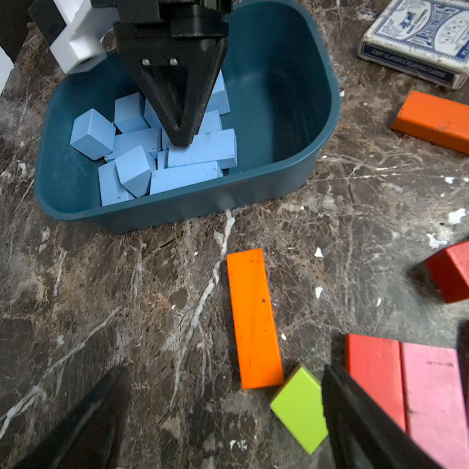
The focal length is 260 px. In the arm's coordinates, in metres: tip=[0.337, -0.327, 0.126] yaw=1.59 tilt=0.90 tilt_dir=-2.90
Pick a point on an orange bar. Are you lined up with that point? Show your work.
Orange bar: pixel (260, 360)
Spot straight below the gripper: (258, 362)
Offset right in the image ≈ 0.000 m
Offset up in the image ≈ 0.001 m
Image right, in the arm's axes = (cos(yaw), sin(yaw)) = (cos(1.59), sin(1.59)) = (-0.019, 1.000)
Image up, in the arm's axes = (-sin(yaw), cos(yaw)) = (-1.000, -0.019)
Move = offset right · image right + offset up · image up = 0.000 · (-0.019, 1.000) + 0.001 · (-1.000, -0.019) = (-0.001, 0.000) m
Target = tip + move = (0.337, -0.327) + (-0.001, 0.000) = (0.336, -0.327) m
Length of the move = √((-0.001)² + 0.000²) = 0.001 m
Lined up (within 0.02 m)? 0.001 < 0.02, so yes
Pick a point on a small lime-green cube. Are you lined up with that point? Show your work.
Small lime-green cube: pixel (296, 403)
Spot straight below the gripper: (258, 362)
Offset right in the image ≈ 0.023 m
Offset up in the image ≈ -0.019 m
Image right, in the arm's axes = (cos(yaw), sin(yaw)) = (cos(1.59), sin(1.59)) = (-0.019, 1.000)
Image up, in the arm's axes = (-sin(yaw), cos(yaw)) = (-1.000, -0.019)
Move = offset right · image right + offset up · image up = 0.023 · (-0.019, 1.000) + (-0.019) · (-1.000, -0.019) = (0.019, 0.023) m
Target = tip + move = (0.337, -0.327) + (0.019, 0.023) = (0.356, -0.304) m
Length of the move = √(0.019² + 0.023²) = 0.030 m
Lined up (within 0.02 m)? 0.030 ≥ 0.02, so no
